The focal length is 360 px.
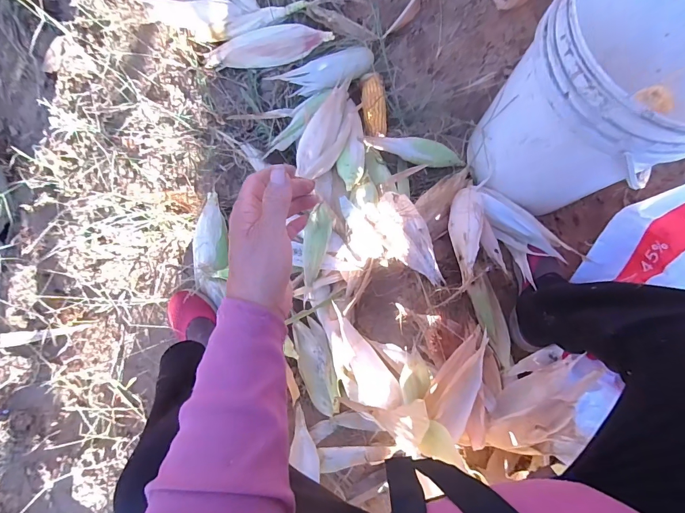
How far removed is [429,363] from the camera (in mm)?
666

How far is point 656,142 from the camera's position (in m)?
0.475

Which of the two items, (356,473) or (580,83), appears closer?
(580,83)

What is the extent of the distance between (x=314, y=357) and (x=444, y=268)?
33.2 centimetres

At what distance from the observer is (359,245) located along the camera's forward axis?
0.740 m

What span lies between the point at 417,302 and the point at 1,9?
1176mm

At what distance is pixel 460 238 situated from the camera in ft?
2.246

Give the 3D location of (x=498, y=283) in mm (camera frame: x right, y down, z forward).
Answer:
(313, 55, 733)

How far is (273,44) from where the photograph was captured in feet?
2.582

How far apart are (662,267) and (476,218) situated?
0.295 metres

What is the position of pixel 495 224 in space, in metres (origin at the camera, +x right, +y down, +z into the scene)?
(0.311, -0.065, 0.741)

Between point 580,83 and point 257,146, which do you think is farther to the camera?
point 257,146

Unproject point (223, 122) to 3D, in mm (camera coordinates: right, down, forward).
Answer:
(-262, -297, 805)

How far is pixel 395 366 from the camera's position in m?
0.694

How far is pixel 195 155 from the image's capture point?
0.779 metres

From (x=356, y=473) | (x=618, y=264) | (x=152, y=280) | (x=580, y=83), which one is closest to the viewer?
(x=580, y=83)

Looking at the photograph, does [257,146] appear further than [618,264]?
Yes

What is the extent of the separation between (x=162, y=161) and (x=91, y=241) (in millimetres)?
225

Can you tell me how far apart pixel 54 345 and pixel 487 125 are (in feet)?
3.201

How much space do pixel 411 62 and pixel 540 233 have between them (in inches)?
19.14

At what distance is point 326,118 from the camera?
747 mm

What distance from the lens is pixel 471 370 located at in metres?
0.617

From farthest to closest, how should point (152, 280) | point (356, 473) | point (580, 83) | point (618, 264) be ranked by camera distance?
point (152, 280)
point (356, 473)
point (618, 264)
point (580, 83)
